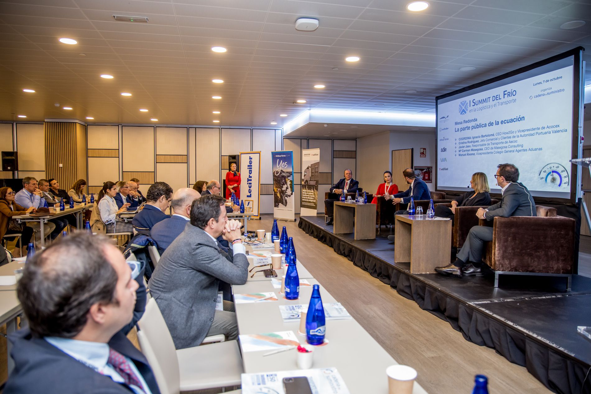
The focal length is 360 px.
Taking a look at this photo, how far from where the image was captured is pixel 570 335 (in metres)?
2.58

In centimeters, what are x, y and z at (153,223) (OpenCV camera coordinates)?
(-148, 27, 375)

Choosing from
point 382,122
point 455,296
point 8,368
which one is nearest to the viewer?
point 8,368

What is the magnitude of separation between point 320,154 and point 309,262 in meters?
7.13

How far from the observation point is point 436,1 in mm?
3375

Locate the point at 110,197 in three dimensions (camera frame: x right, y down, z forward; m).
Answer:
(-3.08, 0.00, 5.99)

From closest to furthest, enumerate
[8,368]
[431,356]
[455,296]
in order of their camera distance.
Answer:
1. [8,368]
2. [431,356]
3. [455,296]

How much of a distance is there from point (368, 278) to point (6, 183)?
10.4 metres

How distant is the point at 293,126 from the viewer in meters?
11.1

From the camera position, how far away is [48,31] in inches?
160

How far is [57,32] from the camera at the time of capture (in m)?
4.09

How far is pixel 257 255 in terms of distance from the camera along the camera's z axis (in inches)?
119

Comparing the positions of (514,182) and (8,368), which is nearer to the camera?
(8,368)

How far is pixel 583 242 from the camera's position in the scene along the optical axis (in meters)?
7.27

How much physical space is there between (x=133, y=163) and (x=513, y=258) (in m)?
11.2

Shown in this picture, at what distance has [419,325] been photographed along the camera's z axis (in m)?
3.42

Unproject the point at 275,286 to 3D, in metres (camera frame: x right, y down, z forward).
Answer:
(-0.12, 0.56, 2.24)

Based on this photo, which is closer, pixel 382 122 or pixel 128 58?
pixel 128 58

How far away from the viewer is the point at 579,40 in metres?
4.44

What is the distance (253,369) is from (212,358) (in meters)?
0.71

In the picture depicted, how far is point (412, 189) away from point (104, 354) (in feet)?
21.2

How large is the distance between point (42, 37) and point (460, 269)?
18.4 ft

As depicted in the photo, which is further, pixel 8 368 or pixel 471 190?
pixel 471 190
